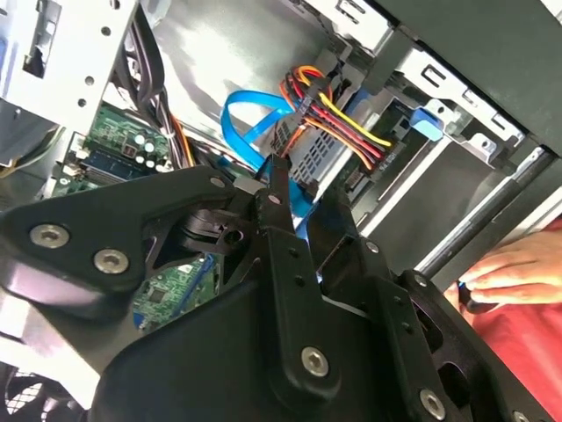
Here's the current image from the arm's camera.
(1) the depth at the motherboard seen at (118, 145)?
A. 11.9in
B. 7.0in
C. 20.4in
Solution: A. 11.9in
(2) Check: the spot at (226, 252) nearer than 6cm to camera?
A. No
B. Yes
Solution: A. No
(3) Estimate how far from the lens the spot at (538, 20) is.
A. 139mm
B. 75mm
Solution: A. 139mm
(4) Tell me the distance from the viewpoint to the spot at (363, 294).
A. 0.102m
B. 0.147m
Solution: A. 0.102m
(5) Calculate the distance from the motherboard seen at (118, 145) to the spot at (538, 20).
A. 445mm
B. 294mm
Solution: B. 294mm
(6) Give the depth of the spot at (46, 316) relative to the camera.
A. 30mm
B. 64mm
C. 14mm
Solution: B. 64mm
